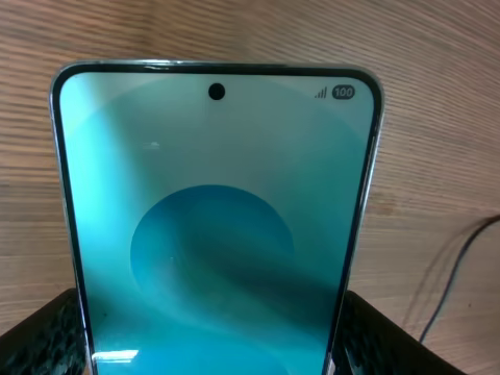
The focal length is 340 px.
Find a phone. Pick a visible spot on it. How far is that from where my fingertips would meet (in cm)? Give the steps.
Where the fingertips would meet: pixel (206, 308), depth ~ 9.5 cm
Phone: pixel (217, 152), depth ~ 7.3 cm
Ahead = object depth - fingertip depth = 7.3 - 9.5 = -2.2 cm
Right of the fingertips ~ 0.3 cm
Down from the fingertips ~ -4.2 cm
Total distance = sqrt(ahead**2 + right**2 + down**2) = sqrt((-2.2)**2 + 0.3**2 + (-4.2)**2) = 4.8 cm
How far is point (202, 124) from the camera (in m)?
0.071
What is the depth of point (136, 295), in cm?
8.5
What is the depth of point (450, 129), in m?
0.218
